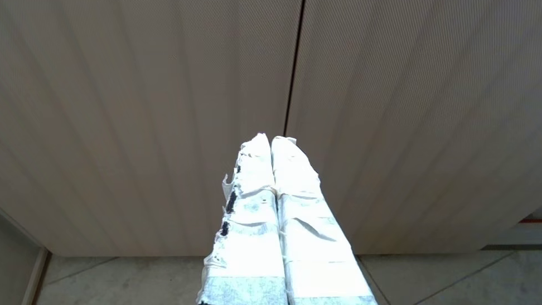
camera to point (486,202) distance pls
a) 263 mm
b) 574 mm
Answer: b
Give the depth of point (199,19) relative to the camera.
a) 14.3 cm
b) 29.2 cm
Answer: b
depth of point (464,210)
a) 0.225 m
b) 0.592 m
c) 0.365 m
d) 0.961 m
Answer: b
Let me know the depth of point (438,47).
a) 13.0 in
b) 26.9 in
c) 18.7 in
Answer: a
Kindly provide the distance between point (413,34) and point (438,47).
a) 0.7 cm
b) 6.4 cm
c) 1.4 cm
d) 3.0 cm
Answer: d
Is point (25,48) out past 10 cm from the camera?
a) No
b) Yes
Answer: b
